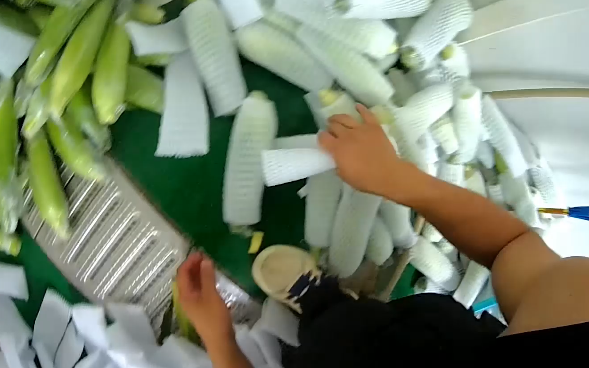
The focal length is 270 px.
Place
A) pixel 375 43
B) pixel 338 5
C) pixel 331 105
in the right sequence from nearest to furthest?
1. pixel 338 5
2. pixel 375 43
3. pixel 331 105

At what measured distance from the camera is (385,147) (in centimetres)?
35.8

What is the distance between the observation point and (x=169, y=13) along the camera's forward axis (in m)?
0.378

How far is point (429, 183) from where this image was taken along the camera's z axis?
327 millimetres

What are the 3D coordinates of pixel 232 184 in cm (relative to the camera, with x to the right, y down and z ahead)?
(-10.3, 0.0, 44.3)

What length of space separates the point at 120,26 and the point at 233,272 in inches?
18.07

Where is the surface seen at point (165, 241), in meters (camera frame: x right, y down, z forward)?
(-0.230, 0.099, 0.440)

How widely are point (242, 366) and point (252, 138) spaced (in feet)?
1.135

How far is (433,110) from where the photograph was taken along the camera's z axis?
1.482ft

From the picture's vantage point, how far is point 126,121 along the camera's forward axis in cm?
43.3

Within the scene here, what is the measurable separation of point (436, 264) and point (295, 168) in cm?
45.7

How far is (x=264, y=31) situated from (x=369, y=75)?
202mm

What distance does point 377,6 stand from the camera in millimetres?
340

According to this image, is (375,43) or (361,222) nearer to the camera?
(375,43)

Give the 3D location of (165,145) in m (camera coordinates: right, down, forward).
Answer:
(-0.188, -0.056, 0.364)

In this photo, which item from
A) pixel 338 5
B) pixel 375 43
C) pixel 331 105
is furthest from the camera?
pixel 331 105

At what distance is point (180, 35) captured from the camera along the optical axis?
392mm

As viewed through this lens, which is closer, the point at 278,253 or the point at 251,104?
the point at 251,104

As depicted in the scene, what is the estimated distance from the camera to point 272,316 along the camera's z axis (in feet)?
1.527

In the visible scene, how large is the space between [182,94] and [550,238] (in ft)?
3.005

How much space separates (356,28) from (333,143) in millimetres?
201

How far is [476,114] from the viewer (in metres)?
0.475

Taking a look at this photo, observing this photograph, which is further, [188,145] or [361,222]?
[361,222]
